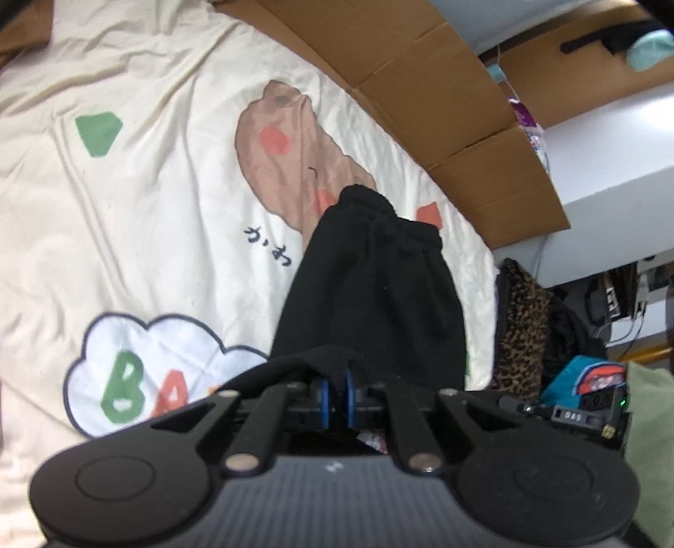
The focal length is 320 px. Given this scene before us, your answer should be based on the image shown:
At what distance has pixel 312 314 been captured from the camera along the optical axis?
0.810 ft

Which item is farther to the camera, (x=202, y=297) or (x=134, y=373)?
(x=202, y=297)

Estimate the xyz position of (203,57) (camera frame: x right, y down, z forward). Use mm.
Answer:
(-143, -265, 243)

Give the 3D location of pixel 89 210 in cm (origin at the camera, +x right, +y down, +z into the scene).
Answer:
(-17.5, -6.3, 16.5)

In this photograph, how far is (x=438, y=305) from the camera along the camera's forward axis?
339mm

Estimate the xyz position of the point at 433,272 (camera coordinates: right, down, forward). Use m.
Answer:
(0.111, -0.028, 0.335)

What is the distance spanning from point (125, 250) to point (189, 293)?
2.30 inches

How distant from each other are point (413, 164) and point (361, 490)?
52.1 centimetres

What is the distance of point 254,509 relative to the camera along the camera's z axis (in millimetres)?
46

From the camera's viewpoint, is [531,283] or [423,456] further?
[531,283]

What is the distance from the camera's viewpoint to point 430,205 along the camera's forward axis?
0.49 metres

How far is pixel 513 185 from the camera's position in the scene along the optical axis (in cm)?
48.0

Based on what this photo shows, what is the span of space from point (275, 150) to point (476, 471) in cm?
31.6

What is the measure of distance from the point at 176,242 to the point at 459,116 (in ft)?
1.62

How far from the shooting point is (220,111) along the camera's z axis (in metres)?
0.25

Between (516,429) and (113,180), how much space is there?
0.27 metres

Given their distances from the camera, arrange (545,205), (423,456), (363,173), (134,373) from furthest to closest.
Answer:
(545,205), (363,173), (134,373), (423,456)

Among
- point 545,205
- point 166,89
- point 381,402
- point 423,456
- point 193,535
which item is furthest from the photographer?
point 545,205

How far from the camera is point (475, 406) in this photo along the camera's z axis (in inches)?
3.27

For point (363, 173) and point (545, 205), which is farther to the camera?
point (545, 205)

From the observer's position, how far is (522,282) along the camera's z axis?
538 millimetres

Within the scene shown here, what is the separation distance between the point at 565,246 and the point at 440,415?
698 millimetres

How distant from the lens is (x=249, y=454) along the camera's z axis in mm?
61
